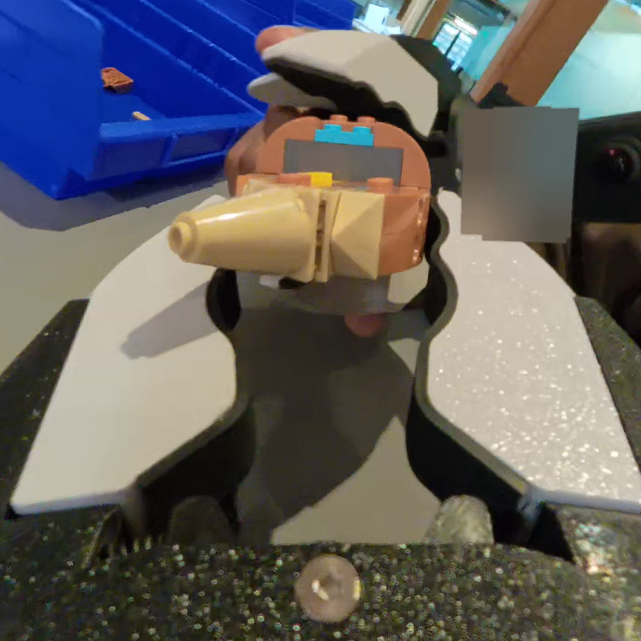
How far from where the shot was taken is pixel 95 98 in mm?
229

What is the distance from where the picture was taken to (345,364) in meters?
0.295

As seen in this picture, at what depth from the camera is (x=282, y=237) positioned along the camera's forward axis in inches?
3.56

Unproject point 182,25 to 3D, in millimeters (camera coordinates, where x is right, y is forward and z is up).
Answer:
(-117, 400, 252)

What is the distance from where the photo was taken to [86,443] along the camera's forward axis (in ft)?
0.236

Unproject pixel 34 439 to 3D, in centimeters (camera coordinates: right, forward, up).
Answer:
(-3.8, 7.3, -1.4)

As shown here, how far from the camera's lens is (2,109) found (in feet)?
0.841

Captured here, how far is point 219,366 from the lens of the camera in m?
0.081

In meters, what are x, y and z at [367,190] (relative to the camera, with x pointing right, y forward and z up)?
(0.010, 0.103, 0.028)

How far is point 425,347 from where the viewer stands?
8.3cm

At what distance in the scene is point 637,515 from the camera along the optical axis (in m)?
0.064

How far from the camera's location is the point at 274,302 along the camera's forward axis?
0.308 m

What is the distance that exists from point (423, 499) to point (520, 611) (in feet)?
0.666
